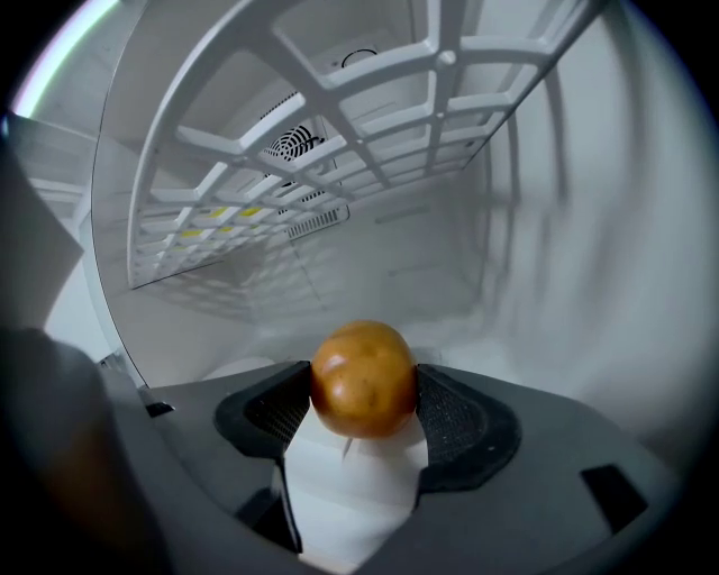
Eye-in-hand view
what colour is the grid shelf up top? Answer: The grid shelf is white.
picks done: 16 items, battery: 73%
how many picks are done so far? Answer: 16 items have been picked so far.
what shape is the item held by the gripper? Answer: It's round, roughly a sphere.
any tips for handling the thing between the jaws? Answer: Grip gently, avoid squeezing or bruising it.
How far is the round orange-brown fruit seen at (362, 376) from where the picture was taken, in cm? Round it. Answer: 8 cm from the camera.
Out of pixel (469, 209) and pixel (418, 303), which one is the farther away? Answer: Pixel (418, 303), it's more distant.
How far away does pixel (252, 350) sit from the point where this was shot, in cm? Round it. Answer: Estimated at 24 cm.
Roughly how far is the round orange-brown fruit seen at (362, 376) from pixel (252, 350) in the actual scene, in cm? Round it. Answer: Estimated: 25 cm.
